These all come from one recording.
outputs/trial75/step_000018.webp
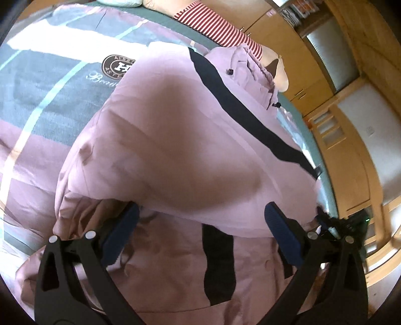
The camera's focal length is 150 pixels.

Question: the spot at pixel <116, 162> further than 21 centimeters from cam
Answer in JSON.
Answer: {"value": false}

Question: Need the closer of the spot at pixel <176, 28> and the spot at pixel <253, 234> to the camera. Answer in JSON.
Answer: {"value": "spot at pixel <253, 234>"}

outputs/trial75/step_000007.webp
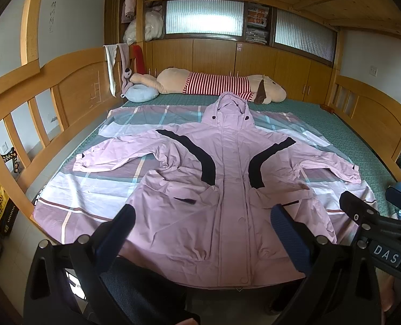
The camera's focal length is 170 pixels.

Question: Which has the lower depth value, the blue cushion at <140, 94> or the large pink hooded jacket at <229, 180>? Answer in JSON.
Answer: {"value": "large pink hooded jacket"}

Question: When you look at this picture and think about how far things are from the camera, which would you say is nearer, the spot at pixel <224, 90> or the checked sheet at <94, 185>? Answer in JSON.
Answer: {"value": "checked sheet at <94, 185>"}

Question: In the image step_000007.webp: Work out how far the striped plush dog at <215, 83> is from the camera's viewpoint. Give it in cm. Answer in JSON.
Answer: {"value_cm": 118.3}

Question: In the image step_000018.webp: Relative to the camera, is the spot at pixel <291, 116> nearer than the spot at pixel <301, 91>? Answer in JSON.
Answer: {"value": true}

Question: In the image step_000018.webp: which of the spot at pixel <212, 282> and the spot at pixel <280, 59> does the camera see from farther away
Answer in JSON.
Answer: {"value": "spot at pixel <280, 59>"}

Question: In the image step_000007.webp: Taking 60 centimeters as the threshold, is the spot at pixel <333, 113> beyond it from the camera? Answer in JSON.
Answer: {"value": true}

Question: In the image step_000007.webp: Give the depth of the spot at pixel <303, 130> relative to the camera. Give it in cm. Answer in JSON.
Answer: {"value_cm": 80.6}

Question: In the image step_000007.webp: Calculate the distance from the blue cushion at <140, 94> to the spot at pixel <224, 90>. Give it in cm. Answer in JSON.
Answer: {"value_cm": 62.3}

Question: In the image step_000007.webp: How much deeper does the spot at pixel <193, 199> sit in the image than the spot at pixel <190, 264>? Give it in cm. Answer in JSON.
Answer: {"value_cm": 10.8}

